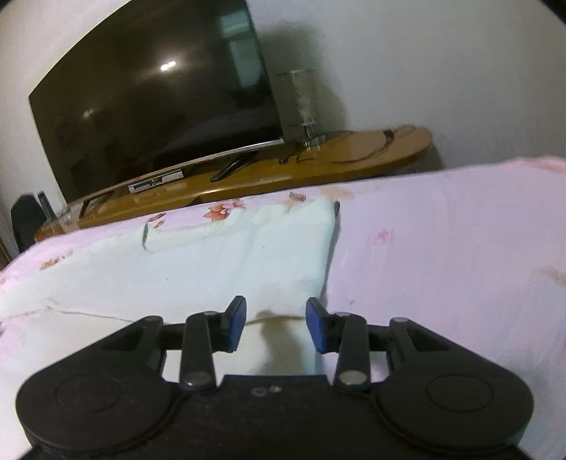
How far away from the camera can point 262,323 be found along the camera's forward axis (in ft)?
0.60

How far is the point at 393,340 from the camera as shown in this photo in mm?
77

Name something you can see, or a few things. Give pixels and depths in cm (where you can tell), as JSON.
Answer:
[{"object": "small box", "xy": [154, 182], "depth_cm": 94.0}, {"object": "clear upright stand", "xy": [303, 105]}, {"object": "plain white wall", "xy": [424, 52], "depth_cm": 72.0}, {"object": "pink sheet", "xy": [460, 247], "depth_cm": 19.9}, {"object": "glossy curved wooden TV stand", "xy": [318, 159], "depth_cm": 75.8}, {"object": "large dark television", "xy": [158, 105], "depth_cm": 76.7}]

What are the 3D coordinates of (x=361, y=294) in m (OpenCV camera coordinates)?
(0.058, 0.047, 0.188)

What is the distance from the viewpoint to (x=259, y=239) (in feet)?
0.91

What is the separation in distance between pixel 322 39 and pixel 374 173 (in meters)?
0.58

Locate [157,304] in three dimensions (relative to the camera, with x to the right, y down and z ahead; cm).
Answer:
(-11.9, 7.0, 22.5)

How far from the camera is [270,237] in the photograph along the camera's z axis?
10.80 inches

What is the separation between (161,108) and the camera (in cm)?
77.2

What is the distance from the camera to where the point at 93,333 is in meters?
0.20

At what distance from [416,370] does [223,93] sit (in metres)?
0.84

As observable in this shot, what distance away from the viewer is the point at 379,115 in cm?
89.8

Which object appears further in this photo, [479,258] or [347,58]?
[347,58]

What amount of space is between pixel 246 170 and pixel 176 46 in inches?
19.18

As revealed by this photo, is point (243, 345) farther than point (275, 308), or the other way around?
point (275, 308)

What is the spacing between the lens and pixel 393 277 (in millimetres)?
194

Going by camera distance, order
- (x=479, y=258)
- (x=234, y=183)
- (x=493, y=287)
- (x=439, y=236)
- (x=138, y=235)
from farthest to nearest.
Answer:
(x=234, y=183) > (x=138, y=235) > (x=439, y=236) > (x=479, y=258) > (x=493, y=287)

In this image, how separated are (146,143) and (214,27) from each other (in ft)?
1.57
